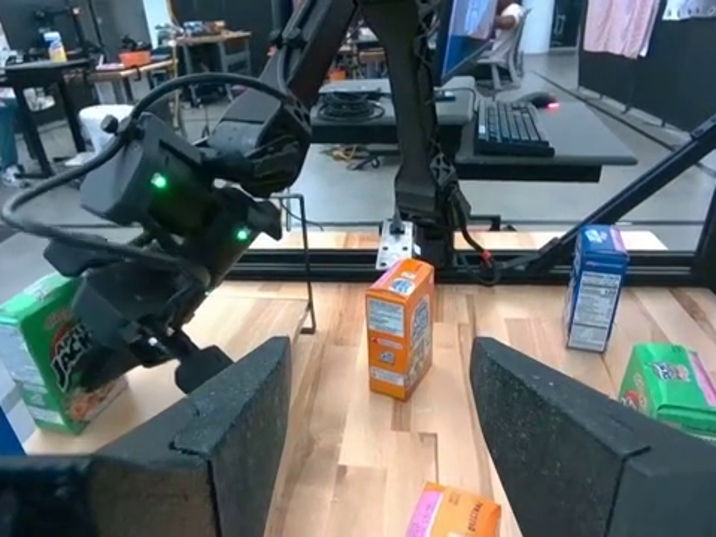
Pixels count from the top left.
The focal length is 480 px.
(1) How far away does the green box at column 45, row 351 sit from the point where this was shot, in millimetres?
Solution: about 374 millimetres
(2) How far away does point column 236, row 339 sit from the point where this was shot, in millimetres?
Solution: about 524 millimetres
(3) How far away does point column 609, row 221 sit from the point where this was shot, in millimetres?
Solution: about 626 millimetres
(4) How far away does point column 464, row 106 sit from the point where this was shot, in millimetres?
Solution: about 1092 millimetres
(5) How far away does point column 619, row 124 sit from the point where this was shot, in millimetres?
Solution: about 4734 millimetres
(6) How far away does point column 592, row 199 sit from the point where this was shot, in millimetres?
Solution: about 3180 millimetres
